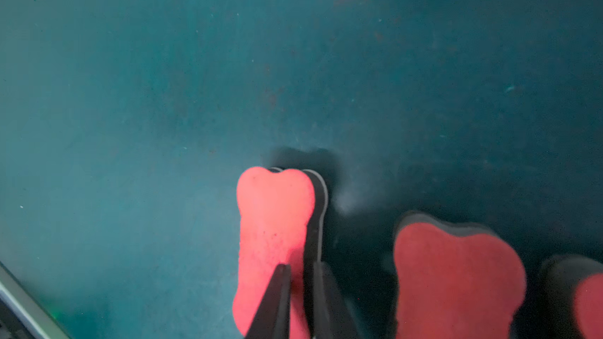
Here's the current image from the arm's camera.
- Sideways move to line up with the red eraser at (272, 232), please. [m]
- Left 0.013m.
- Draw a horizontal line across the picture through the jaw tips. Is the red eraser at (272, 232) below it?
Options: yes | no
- no
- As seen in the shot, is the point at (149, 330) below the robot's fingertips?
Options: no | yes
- yes
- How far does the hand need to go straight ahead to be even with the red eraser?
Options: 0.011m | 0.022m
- 0.011m
